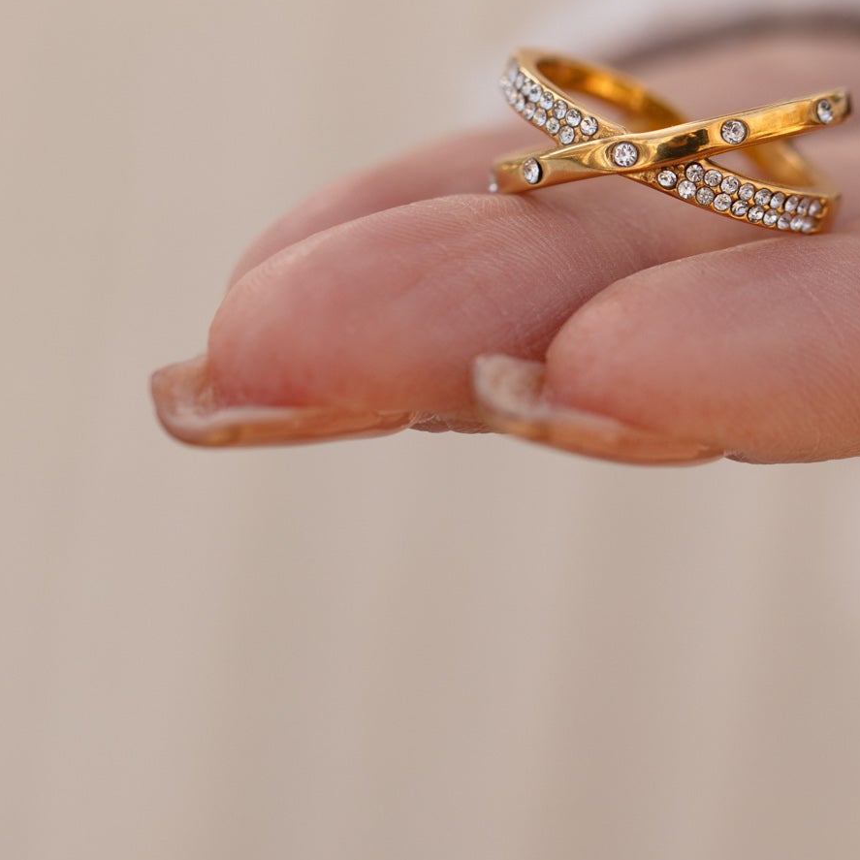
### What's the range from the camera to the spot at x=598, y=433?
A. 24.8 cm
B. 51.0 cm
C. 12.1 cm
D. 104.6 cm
C

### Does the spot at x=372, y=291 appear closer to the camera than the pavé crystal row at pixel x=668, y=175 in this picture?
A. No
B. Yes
B

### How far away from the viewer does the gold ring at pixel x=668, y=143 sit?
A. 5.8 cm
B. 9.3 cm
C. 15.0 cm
C

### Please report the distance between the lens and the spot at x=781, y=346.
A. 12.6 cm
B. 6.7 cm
A

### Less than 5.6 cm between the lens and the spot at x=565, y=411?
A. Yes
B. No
B

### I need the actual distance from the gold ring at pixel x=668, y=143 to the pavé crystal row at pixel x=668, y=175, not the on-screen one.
0.3 cm

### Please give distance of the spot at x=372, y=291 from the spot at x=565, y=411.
1.2 cm

